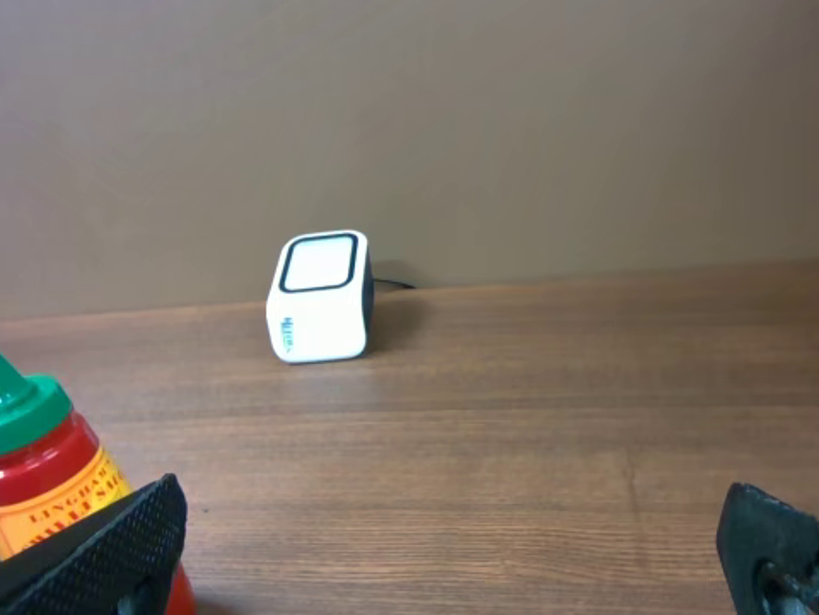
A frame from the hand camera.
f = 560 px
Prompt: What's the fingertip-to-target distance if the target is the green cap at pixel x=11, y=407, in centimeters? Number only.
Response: 19.7

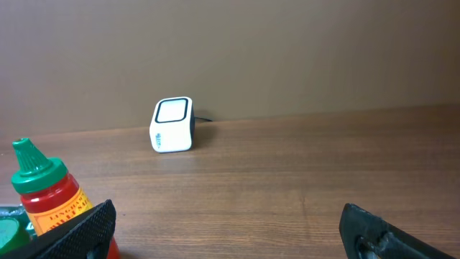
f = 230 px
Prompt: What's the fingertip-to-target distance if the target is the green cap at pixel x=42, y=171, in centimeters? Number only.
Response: 19.7

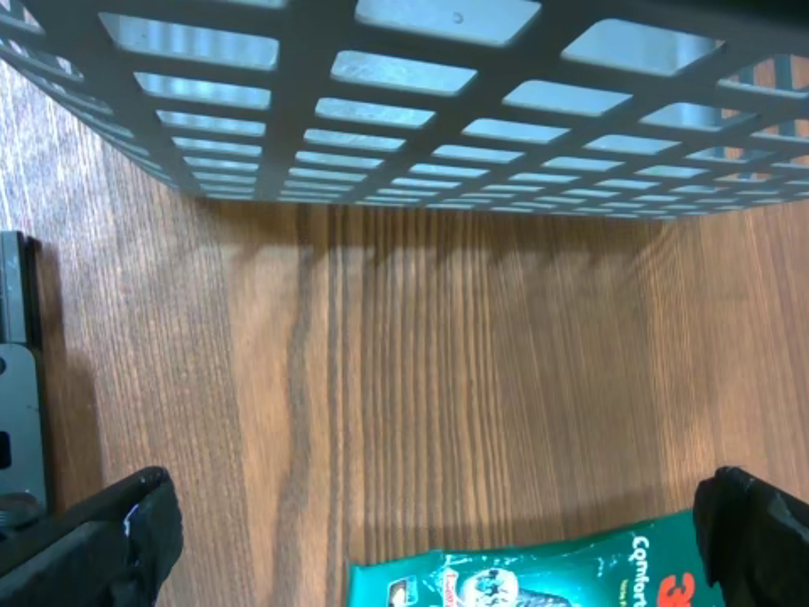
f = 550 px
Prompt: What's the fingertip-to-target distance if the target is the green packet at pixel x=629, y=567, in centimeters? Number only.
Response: 30.5

